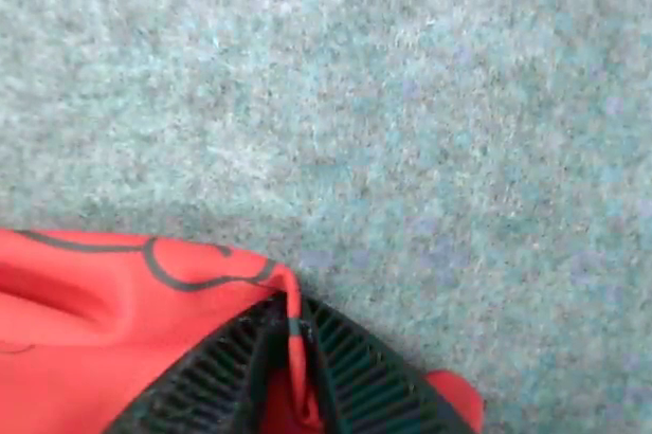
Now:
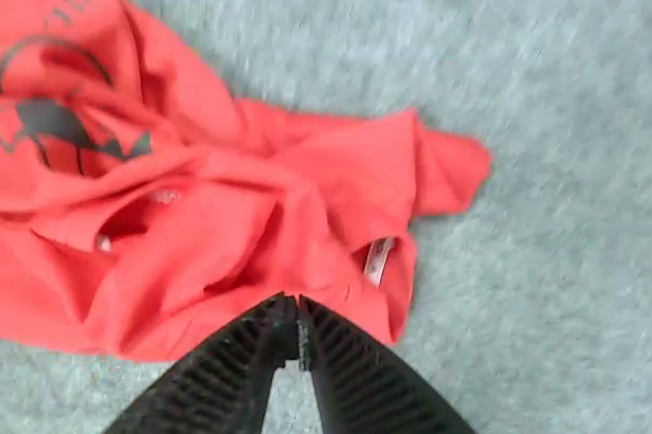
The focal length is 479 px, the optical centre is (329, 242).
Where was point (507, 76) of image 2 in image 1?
[466, 263]
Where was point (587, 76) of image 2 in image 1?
[615, 215]
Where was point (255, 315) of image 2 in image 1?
on the gripper
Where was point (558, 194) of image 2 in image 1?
[632, 428]
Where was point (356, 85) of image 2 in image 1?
hidden
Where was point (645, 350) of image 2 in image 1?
out of view
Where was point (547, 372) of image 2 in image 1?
out of view
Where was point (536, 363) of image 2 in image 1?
out of view
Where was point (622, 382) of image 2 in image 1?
out of view
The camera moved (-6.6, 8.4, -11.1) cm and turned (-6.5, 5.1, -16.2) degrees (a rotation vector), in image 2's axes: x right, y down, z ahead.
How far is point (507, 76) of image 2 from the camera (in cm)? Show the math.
In image 1: (466, 263)
Lens distortion: small
With the camera's turn undone = (466, 263) rotated by (6.5, -5.1, 16.2) degrees = (418, 240)
Parallax in y = 240 − 76 = 164 px
Pixels from centre = 240 − 242 = -2 px
Depth = (focal length × move down − pixels from centre × move ahead) ÷ parallax = (479 × 8.4 − (-2) × (-11.1)) ÷ 164 = (4023.6 − 22.2) ÷ 164 = 4001.4 ÷ 164 = 24.4 cm
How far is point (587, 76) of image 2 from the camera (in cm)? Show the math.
In image 1: (615, 215)
Lens distortion: small
With the camera's turn undone = (615, 215) rotated by (6.5, -5.1, 16.2) degrees = (565, 235)
Parallax in y = 235 − 76 = 159 px
Pixels from centre = 235 − 242 = -7 px
Depth = (focal length × move down − pixels from centre × move ahead) ÷ parallax = (479 × 8.4 − (-7) × (-11.1)) ÷ 159 = (4023.6 − 77.7) ÷ 159 = 3945.9 ÷ 159 = 24.8 cm
